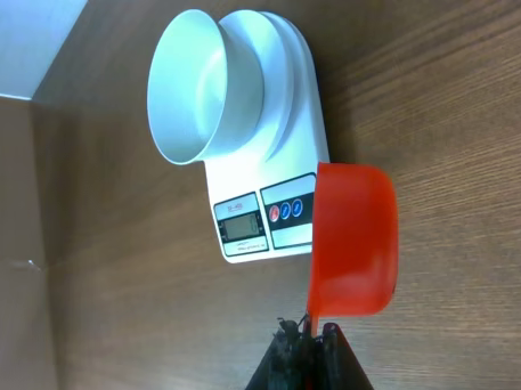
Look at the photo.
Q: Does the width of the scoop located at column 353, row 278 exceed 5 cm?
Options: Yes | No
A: No
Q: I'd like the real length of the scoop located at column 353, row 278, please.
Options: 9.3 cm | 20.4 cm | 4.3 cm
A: 4.3 cm
